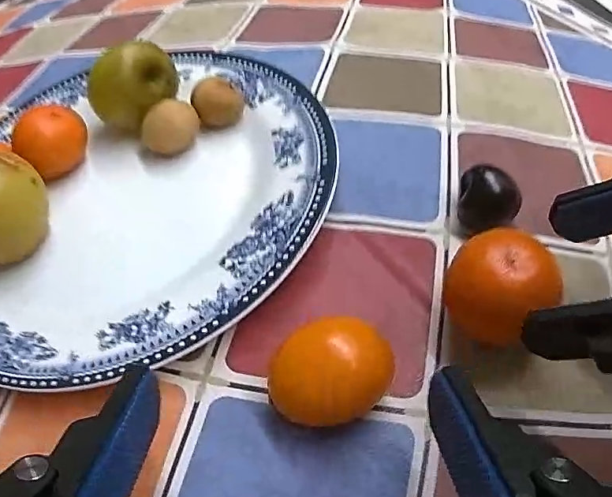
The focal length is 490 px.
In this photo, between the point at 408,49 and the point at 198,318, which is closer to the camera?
the point at 198,318

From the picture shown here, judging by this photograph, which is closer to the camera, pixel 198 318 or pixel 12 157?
pixel 198 318

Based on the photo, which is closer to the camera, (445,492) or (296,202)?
(445,492)

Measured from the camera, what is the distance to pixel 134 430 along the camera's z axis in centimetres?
9.8

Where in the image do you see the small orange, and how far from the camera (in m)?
(331, 370), 0.131 m

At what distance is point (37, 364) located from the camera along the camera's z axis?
0.490ft

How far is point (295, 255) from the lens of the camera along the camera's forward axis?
172 millimetres

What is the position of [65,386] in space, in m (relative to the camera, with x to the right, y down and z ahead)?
(-0.080, 0.046, 0.142)

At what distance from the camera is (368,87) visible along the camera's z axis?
26.4 cm

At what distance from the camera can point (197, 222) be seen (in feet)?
0.66

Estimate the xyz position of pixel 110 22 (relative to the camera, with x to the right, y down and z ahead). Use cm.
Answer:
(-16.9, -19.7, 36.5)

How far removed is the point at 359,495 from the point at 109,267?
130mm

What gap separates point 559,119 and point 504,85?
0.04 meters

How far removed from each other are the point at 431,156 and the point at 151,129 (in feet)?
0.44

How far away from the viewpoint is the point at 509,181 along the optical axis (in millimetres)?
182

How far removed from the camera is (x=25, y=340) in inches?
6.23

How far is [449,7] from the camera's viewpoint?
341mm

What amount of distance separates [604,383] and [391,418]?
0.08 m
